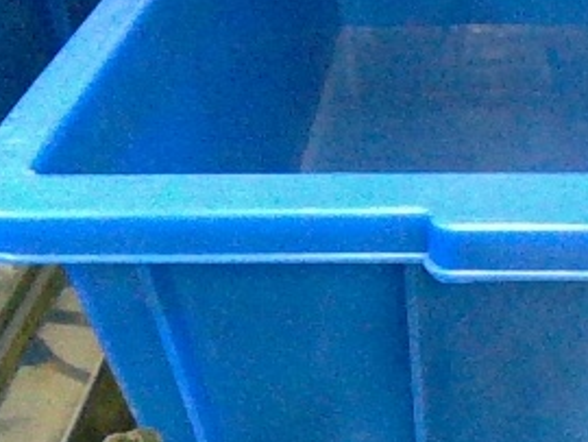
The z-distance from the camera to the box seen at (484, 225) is 18 cm.
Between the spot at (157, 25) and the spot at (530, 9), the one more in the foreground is the spot at (157, 25).
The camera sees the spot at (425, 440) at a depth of 25 cm.
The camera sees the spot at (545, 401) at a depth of 23 cm.
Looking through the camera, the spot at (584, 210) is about 18 cm away.
